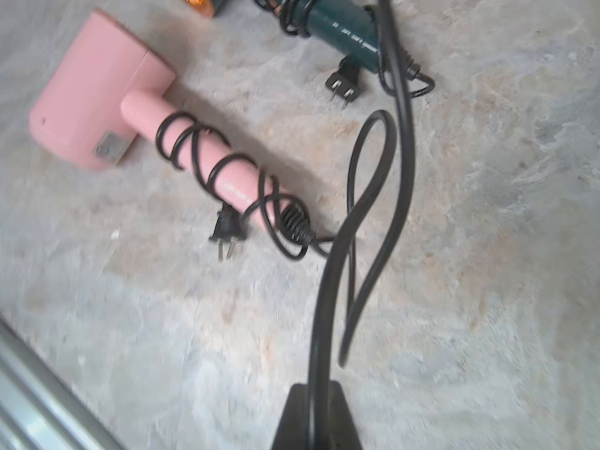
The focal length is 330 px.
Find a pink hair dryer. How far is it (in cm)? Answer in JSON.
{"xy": [101, 104], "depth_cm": 27.5}
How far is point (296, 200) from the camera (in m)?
0.252
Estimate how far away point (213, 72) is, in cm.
32.6
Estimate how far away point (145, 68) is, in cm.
28.1
